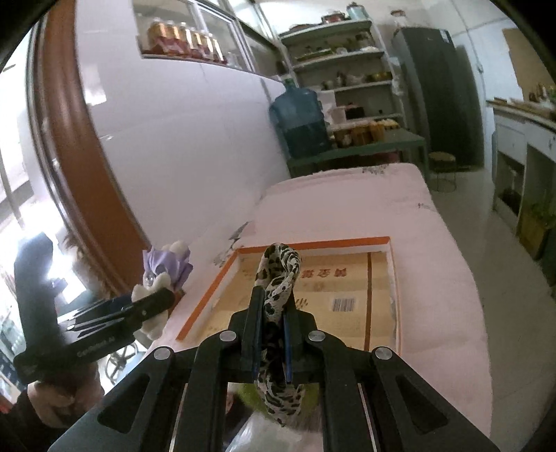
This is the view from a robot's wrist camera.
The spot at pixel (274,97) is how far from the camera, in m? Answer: 1.138 m or so.
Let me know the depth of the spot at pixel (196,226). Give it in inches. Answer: About 19.6 in.
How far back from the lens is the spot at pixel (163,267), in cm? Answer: About 19.2 cm.
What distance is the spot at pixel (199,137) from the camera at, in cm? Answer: Around 53.1 cm.
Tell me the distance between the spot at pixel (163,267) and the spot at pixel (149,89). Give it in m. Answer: Somewhere around 0.457 m.
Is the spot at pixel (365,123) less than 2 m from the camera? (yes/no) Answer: Yes
